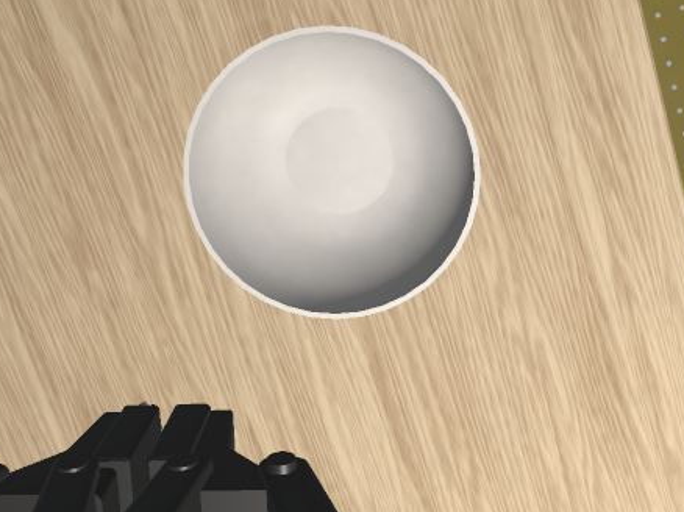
fingertip-to-pixel (x=369, y=501) displacement = Right by 33 mm / down by 213 mm / forward by 352 mm.
fingertip-to-pixel (x=399, y=106) displacement = Right by 50 mm / up by 37 mm / forward by 335 mm.
sideways move to the bowl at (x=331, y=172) = Right by 12 mm.
the bowl depth from viewpoint = 494 mm.
